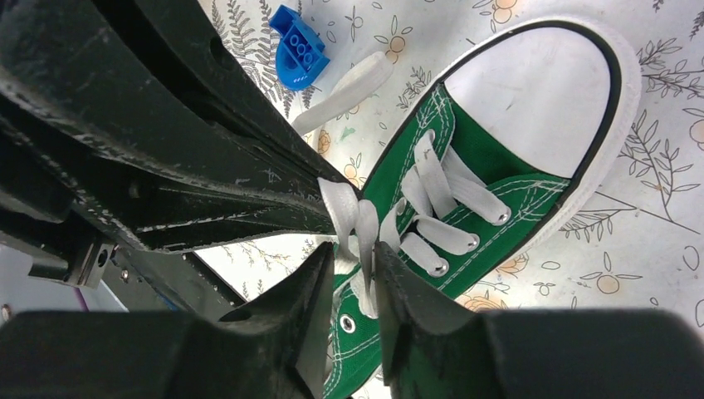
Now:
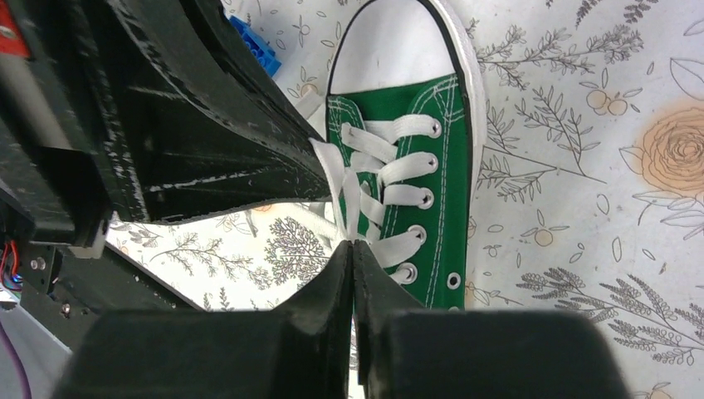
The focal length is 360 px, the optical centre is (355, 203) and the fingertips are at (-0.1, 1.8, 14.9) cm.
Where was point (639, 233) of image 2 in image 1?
out of view
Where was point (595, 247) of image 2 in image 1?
[673, 305]
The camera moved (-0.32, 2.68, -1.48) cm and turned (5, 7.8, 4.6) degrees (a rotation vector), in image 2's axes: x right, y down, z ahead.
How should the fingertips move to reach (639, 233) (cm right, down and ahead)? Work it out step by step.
In image 1: out of view, so can't triangulate
Depth ≈ 18.2 cm
Right of the camera ≈ 14.6 cm
Down from the camera ≈ 1.5 cm
From the fingertips = (right, down, depth) − fingertips = (14.6, 1.5, 18.2) − (-0.1, 1.8, 14.9) = (14.7, -0.3, 3.3) cm
Would closing now pinch that exact spot? no
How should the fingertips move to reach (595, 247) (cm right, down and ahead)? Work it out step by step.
In image 1: (673, 305)
Lens distortion: small
Without the rotation = (673, 305) rotated by (-5, -7.8, -4.6) degrees = (608, 305)
Shift in y = 305 − 247 = 58 px
Pixels from centre = 305 − 203 = 102 px
Depth = (focal length × move down − pixels from centre × move ahead) ÷ shift = (360 × 2.68 − 102 × (-1.48)) ÷ 58 = (964.8 − (-150.96)) ÷ 58 = 1115.76 ÷ 58 = 19.2 cm
Right of the camera = (x − centre x) × depth ÷ focal length = (595 − 355) × 19.2 ÷ 360 = 12.8 cm
Down from the camera = (y − centre y) × depth ÷ focal length = (247 − 203) × 19.2 ÷ 360 = 2.3 cm
From the fingertips = (right, down, depth) − fingertips = (12.8, 2.3, 19.2) − (-0.1, 1.8, 14.9) = (12.9, 0.5, 4.3) cm
Would closing now pinch that exact spot? no
